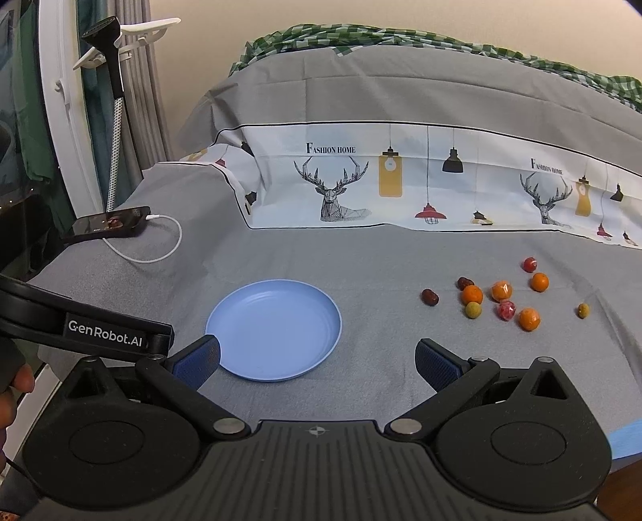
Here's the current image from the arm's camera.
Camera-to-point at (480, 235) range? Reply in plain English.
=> About 61.5 centimeters.
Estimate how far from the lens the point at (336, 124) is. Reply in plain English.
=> I'd say 69.8 centimeters.
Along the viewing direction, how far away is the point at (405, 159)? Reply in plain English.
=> The depth is 69.8 centimeters.
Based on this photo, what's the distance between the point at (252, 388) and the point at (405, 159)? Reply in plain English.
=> Estimated: 62.5 centimeters.
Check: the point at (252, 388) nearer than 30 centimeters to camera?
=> no
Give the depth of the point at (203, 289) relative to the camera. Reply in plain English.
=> I'd say 49.2 centimeters.
